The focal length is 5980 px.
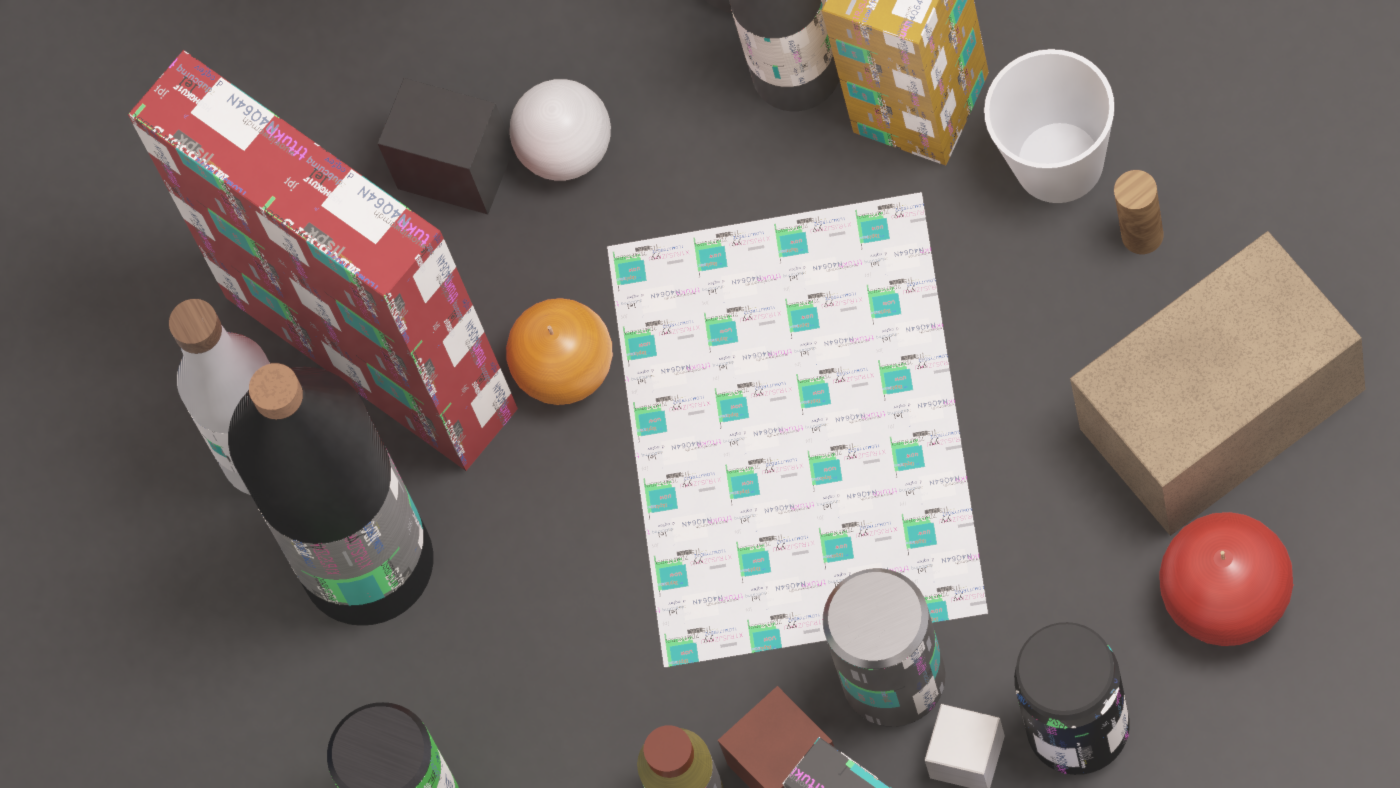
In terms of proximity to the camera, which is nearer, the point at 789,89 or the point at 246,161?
the point at 246,161

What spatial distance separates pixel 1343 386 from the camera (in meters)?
3.802

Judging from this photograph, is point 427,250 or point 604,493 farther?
point 604,493

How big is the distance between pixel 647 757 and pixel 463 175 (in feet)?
1.432

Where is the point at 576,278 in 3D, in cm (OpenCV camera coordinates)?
(-8.1, -7.6, 393.5)

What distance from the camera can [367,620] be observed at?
12.651 feet

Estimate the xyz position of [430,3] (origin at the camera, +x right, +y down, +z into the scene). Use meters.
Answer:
(-0.181, -0.263, 4.023)

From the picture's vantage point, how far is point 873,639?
3686 mm

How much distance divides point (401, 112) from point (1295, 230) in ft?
1.929

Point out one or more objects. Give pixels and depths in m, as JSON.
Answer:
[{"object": "can", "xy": [884, 647], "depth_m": 3.684}]

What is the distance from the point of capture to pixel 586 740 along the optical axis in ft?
12.521

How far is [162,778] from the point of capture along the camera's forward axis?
3.845 m

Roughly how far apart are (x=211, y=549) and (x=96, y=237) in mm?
241

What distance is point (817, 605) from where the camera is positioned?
12.563ft

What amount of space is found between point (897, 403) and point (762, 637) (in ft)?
0.590

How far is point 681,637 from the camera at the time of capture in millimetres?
3833

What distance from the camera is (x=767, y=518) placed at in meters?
3.856
